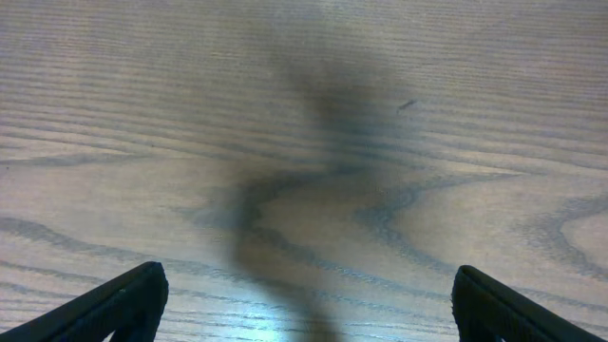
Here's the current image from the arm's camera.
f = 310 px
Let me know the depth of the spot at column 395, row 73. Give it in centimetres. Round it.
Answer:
Approx. 22 cm
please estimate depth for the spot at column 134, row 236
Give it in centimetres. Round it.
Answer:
Approx. 20 cm
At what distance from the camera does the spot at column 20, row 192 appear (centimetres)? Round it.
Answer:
Approx. 21 cm
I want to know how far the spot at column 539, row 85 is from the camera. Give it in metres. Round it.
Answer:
Approx. 0.22 m
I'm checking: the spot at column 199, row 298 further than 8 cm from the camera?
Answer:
Yes
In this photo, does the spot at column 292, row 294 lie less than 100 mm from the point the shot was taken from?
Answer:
No
